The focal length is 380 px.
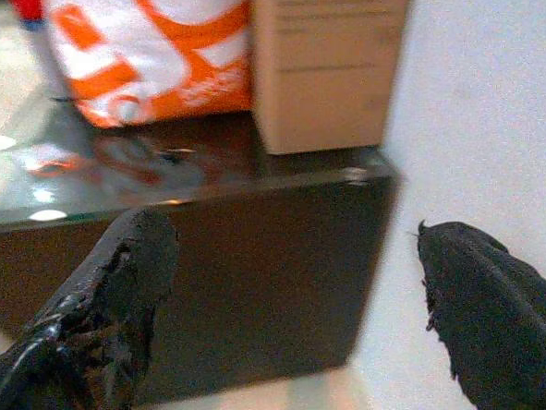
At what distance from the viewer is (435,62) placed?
40.1 centimetres

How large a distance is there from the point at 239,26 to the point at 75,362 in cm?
54.1

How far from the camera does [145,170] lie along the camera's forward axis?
0.497 metres

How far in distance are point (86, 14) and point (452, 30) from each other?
0.449m

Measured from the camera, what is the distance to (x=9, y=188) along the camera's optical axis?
476 millimetres

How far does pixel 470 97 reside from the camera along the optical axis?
36.1 centimetres

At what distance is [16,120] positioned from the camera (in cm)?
62.2

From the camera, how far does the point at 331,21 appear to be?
0.408m

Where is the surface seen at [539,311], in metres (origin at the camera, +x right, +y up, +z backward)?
(0.045, -0.018, -0.064)

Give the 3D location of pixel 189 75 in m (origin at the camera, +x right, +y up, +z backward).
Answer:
(-0.121, 0.190, -0.541)

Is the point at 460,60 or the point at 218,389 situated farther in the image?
the point at 218,389

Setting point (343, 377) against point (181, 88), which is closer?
point (181, 88)

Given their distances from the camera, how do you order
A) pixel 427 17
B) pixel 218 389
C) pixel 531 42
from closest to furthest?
pixel 531 42 < pixel 427 17 < pixel 218 389

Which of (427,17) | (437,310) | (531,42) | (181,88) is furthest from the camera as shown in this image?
(181,88)

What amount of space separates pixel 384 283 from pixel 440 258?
1.746 feet

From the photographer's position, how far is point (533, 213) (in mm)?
313

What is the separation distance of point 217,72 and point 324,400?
69.4cm

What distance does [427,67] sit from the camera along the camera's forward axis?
0.415m

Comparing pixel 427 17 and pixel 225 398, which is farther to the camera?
pixel 225 398

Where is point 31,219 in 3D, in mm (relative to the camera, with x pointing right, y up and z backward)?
(-280, -17, -430)

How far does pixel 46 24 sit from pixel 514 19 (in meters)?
0.642

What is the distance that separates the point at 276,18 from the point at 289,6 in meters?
0.018

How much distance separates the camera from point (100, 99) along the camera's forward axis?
553 millimetres
